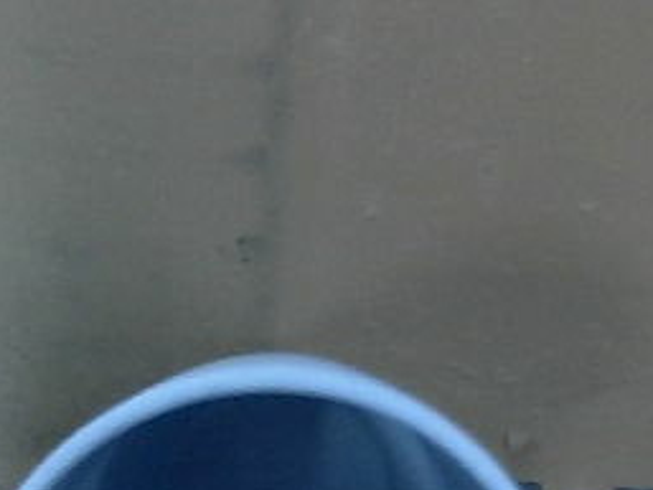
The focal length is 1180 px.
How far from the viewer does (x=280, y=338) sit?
25.0 cm

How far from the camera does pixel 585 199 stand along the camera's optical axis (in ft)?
0.821

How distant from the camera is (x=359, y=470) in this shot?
0.813 feet

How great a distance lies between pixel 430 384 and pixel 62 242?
8.4cm

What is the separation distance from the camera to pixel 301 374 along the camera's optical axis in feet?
0.482

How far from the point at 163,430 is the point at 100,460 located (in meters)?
0.069

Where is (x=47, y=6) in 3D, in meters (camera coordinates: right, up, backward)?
(-0.058, 0.049, -0.250)

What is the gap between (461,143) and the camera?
25.0cm

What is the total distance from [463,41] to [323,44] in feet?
0.097

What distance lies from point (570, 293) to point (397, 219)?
40 mm

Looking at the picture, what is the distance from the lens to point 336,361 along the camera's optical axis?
250 millimetres

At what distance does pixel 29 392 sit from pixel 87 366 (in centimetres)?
1.3

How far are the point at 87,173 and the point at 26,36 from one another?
31mm

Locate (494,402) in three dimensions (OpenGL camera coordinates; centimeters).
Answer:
(3.6, -3.4, -25.0)

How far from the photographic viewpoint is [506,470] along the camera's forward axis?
0.821ft

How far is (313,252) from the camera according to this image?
250 mm

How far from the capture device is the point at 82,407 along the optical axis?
250 mm

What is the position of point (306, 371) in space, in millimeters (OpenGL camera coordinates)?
(-3, -16, -147)
